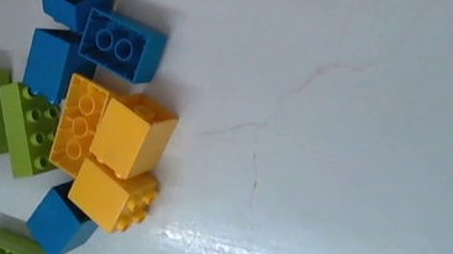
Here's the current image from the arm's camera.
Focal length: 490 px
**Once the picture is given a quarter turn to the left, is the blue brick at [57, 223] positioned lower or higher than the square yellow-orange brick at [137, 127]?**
lower

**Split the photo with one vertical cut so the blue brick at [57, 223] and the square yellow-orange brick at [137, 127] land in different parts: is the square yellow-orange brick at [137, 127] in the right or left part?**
right

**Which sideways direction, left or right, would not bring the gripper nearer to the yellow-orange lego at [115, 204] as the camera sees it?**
right

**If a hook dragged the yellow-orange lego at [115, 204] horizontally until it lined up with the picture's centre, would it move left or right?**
right

